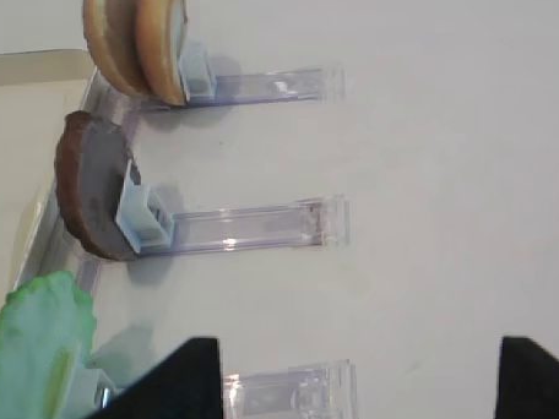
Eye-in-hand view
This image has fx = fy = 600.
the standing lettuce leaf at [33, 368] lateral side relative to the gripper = left
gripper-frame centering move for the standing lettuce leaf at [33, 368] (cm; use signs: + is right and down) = (-14.5, 7.9)
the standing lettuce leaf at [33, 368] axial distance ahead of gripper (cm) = 12.8
